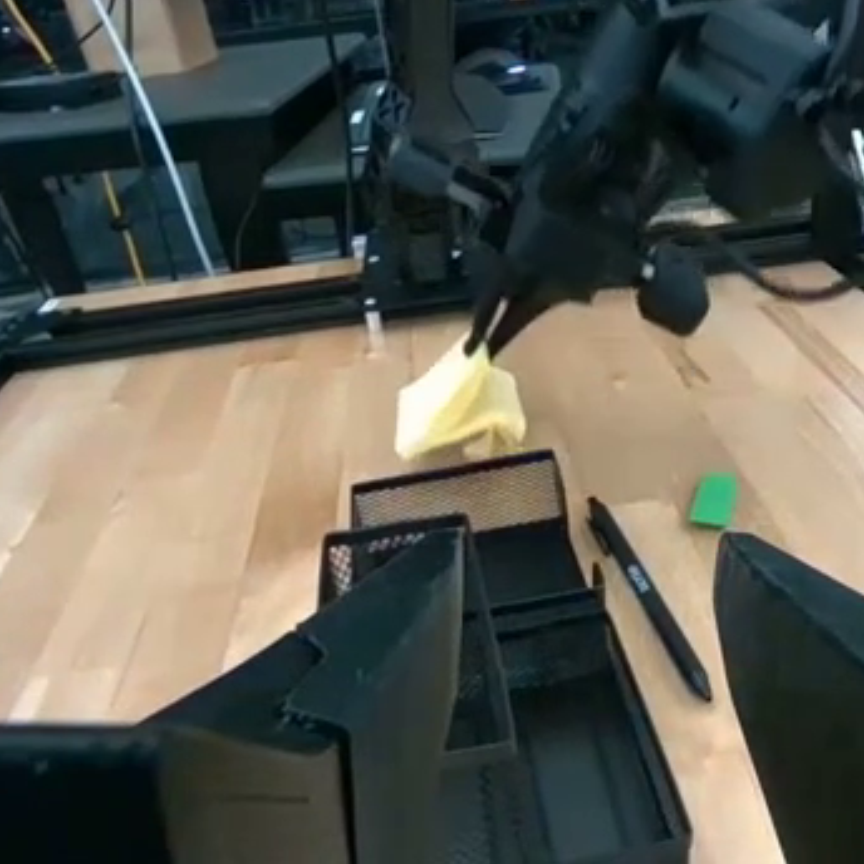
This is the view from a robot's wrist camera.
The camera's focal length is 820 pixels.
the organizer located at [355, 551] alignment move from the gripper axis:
left: 68 mm, then down: 85 mm
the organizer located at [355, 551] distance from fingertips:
194 mm
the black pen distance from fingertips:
322 mm
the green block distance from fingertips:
355 mm
